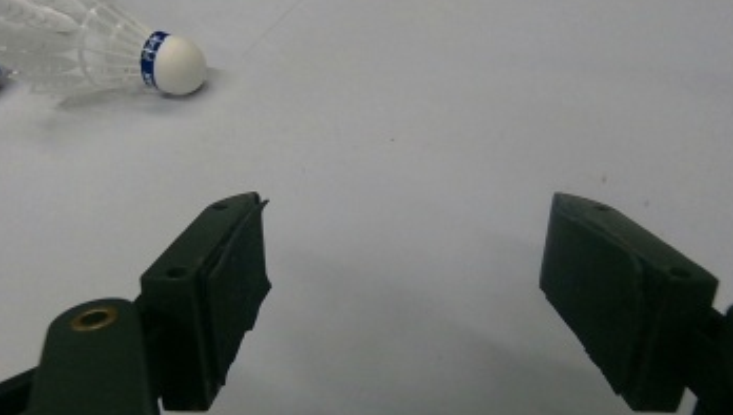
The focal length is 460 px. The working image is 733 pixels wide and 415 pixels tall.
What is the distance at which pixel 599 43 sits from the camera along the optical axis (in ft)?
0.637

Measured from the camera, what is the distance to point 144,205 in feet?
0.559

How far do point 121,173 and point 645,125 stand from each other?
7.83 inches

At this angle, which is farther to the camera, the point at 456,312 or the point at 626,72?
the point at 626,72

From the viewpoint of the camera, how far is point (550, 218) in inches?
3.86

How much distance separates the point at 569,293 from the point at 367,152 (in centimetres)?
9.9

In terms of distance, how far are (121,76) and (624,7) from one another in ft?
0.756

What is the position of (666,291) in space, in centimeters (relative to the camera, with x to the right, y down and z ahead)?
(4.3, 1.2, 6.4)

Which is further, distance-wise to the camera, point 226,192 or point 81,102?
point 81,102

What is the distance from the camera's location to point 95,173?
187 millimetres

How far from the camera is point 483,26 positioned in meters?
0.215

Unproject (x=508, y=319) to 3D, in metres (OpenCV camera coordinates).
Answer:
(0.038, 0.030, 0.120)

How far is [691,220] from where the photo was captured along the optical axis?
132 mm

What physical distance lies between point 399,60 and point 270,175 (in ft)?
0.273

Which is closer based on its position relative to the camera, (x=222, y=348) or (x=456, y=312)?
(x=222, y=348)

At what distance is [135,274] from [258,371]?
0.191ft

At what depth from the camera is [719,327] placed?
0.209ft

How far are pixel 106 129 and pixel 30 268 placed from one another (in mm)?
75

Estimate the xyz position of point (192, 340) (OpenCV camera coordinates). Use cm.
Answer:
(-2.5, 1.9, 6.6)

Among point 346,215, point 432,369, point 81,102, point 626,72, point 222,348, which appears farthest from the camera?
point 81,102

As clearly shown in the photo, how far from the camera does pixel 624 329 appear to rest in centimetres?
7.1

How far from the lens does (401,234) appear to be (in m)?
0.144

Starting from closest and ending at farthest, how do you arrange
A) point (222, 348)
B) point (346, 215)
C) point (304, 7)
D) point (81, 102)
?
1. point (222, 348)
2. point (346, 215)
3. point (81, 102)
4. point (304, 7)
